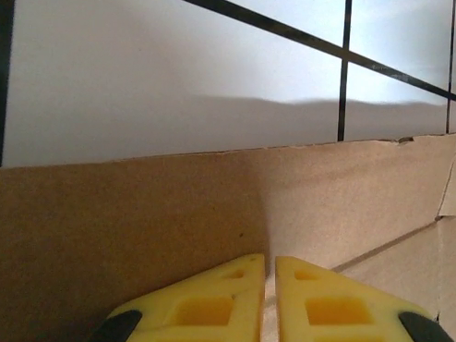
> Shift needed to aim at the cardboard near 71,241, excluding any forward motion?
1. right by 1.4 inches, then up by 1.1 inches
2. left by 1.4 inches, then down by 1.1 inches
3. left by 1.4 inches, then up by 1.1 inches
4. right by 1.4 inches, then down by 1.1 inches
3. left by 1.4 inches, then up by 1.1 inches
